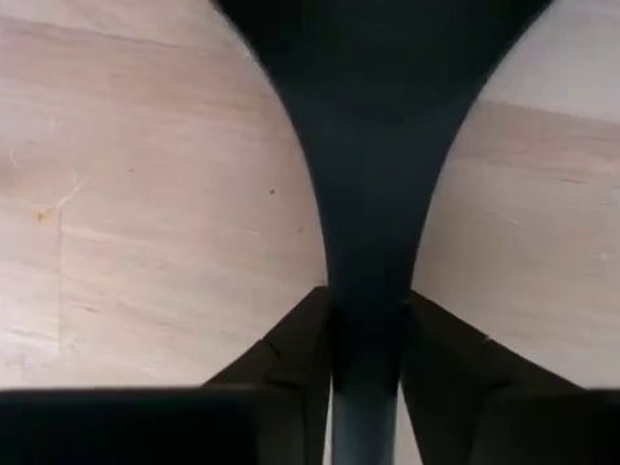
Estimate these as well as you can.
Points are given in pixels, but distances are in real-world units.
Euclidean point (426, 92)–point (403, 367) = 0.058 m
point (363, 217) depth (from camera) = 0.084 m
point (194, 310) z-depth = 0.120 m
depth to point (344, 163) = 0.080 m
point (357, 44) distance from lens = 0.073 m
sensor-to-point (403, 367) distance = 0.092 m
